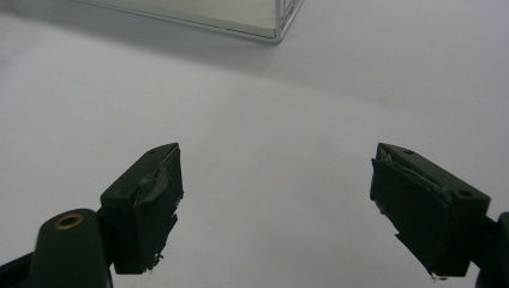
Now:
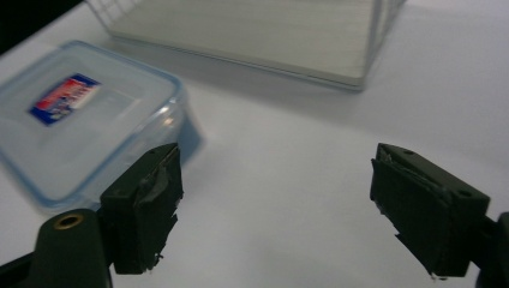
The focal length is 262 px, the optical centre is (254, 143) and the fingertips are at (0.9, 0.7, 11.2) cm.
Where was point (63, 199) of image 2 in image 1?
out of view
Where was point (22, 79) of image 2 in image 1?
out of view
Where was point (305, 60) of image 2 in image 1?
[222, 12]
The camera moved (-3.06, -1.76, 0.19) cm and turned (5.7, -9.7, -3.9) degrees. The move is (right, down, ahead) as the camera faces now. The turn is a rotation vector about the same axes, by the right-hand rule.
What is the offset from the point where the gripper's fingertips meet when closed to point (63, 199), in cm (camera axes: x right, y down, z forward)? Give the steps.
Same point in image 1: out of view, so can't triangulate
Estimated depth ≈ 15.3 cm
Right of the camera = (x − centre x) × depth ÷ focal length = (63 − 254) × 15.3 ÷ 262 = -11.2 cm
Down from the camera = (y − centre y) × depth ÷ focal length = (199 − 143) × 15.3 ÷ 262 = 3.3 cm
From the fingertips = (right, down, depth) − fingertips = (-11.2, 3.3, 15.3) − (0.9, 0.7, 11.2) = (-12.1, 2.6, 4.1) cm
Between the fingers? no
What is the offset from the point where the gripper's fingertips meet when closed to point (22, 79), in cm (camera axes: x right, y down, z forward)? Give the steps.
Same point in image 1: out of view, so can't triangulate
Estimated depth ≈ 23.7 cm
Right of the camera ≈ -21.2 cm
Down from the camera ≈ -5.9 cm
From the fingertips = (right, down, depth) − fingertips = (-21.2, -5.9, 23.7) − (0.9, 0.7, 11.2) = (-22.1, -6.6, 12.5) cm
Between the fingers? no
